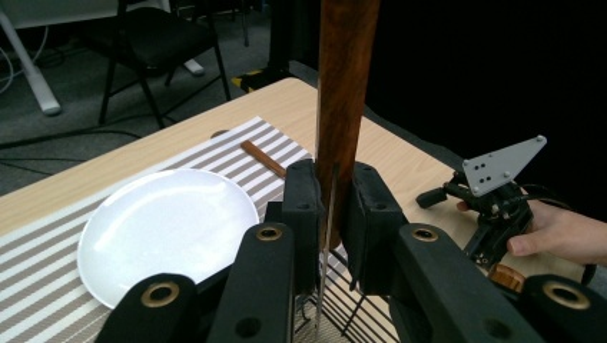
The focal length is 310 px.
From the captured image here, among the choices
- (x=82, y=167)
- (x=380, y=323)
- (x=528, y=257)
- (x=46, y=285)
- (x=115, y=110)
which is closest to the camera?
(x=380, y=323)

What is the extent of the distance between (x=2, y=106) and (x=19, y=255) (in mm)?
1582

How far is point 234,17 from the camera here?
2.397 m

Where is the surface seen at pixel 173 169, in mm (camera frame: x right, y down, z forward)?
(-191, -4, 456)

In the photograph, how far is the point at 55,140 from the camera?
1315mm

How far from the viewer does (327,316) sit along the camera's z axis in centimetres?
32.4

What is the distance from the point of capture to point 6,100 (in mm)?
1459

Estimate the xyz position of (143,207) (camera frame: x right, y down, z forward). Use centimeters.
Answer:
(-20.5, 4.6, 39.6)

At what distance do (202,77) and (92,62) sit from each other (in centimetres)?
65.4

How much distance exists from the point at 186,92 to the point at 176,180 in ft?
4.482

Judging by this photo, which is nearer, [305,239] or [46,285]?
[305,239]

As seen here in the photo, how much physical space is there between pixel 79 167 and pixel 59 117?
129.2cm

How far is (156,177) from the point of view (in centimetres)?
41.7

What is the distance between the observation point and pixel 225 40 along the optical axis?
2.115 m

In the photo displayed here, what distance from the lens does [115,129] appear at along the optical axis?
139.7cm

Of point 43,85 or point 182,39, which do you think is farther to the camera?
point 43,85

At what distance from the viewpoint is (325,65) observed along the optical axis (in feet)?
0.235

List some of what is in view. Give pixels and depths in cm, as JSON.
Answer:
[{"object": "brown handle", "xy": [347, 92], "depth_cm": 7.4}]
